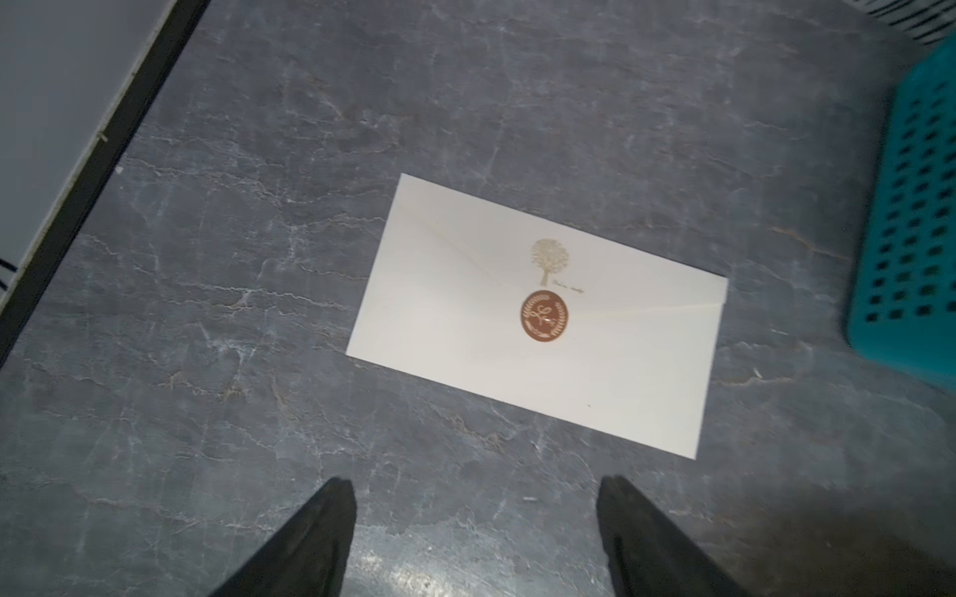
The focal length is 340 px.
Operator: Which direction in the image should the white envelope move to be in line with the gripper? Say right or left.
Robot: left
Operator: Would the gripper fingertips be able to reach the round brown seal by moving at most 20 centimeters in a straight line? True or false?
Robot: true
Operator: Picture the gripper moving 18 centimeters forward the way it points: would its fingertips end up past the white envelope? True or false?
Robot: true
